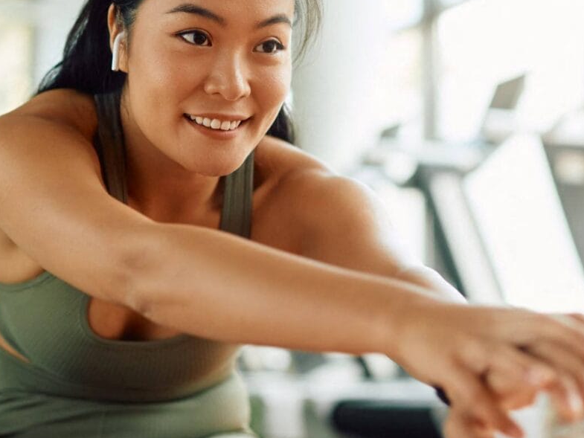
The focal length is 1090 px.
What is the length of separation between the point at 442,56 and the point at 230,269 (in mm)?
5738

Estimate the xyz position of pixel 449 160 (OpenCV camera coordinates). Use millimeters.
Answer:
(762, -280, 5263)

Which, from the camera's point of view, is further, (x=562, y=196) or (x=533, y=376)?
(x=562, y=196)

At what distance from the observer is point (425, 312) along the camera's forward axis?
29.7 inches

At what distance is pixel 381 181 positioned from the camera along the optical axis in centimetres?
563

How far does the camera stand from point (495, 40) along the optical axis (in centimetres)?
582

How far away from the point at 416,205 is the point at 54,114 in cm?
568

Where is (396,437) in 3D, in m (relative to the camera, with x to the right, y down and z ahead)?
(0.31, 0.65, 3.27)

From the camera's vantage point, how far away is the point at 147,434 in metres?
1.41

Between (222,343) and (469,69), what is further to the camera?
(469,69)

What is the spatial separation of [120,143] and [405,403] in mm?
2160

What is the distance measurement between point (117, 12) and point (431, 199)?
4.13m

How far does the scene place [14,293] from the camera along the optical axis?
1372mm

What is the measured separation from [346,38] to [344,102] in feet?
1.04

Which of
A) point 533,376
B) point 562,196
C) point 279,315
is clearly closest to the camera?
point 533,376

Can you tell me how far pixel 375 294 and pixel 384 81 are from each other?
226 inches

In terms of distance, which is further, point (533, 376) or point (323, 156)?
point (323, 156)

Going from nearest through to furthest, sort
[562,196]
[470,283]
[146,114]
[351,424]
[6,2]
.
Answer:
[146,114], [351,424], [562,196], [470,283], [6,2]

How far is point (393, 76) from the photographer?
7.01 metres

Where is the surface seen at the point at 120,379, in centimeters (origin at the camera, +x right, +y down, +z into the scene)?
(-21, 20, 136)

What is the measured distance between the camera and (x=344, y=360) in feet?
21.3

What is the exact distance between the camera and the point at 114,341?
51.5 inches

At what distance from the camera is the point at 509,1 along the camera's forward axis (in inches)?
223
